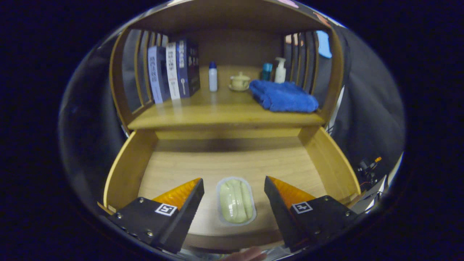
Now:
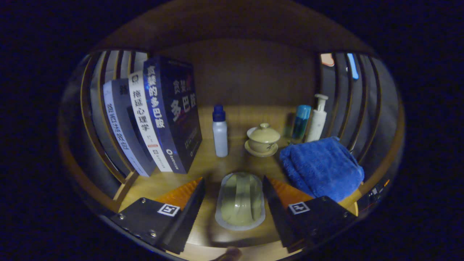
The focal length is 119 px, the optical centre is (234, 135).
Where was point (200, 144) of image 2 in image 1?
[199, 89]
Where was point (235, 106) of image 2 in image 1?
[224, 65]
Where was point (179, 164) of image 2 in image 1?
[187, 90]
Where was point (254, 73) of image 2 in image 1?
[236, 47]
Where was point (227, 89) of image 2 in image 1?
[218, 56]
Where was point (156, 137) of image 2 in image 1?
[176, 73]
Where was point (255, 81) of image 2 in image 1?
[236, 52]
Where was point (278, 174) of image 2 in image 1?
[247, 97]
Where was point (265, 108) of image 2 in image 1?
[243, 68]
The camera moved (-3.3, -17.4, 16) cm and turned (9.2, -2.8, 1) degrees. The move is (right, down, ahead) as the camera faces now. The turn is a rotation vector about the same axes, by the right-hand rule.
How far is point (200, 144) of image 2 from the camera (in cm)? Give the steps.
In image 1: (199, 89)
Lens distortion: too large to triangulate
Estimated depth ≈ 32.4 cm
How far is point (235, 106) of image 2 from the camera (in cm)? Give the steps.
In image 1: (224, 65)
Lens distortion: too large to triangulate
Estimated depth ≈ 31.9 cm
